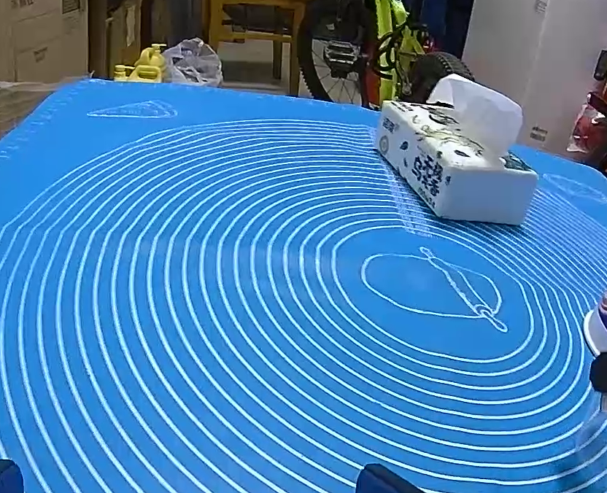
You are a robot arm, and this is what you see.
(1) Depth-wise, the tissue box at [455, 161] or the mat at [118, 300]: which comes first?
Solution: The closer one is the mat.
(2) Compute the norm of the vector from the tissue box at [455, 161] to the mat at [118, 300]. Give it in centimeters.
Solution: That's roughly 26.0 cm.
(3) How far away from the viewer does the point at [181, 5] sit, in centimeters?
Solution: Around 205.3 cm.
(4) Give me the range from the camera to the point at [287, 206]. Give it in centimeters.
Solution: Around 38.7 cm.
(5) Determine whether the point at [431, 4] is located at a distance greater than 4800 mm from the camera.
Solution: no
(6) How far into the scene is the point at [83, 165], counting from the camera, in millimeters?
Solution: Around 396 mm.
